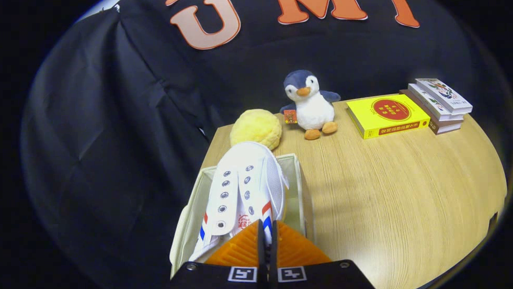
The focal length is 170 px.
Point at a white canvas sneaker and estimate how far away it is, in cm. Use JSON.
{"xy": [241, 186], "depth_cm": 17.2}
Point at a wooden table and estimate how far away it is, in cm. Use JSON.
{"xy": [398, 202], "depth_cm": 28.2}
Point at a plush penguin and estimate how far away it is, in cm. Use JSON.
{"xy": [309, 105], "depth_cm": 46.6}
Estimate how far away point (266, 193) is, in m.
0.16
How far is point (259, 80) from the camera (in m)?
0.72
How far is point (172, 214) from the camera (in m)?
0.84
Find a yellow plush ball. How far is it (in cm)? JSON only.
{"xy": [257, 129], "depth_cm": 47.0}
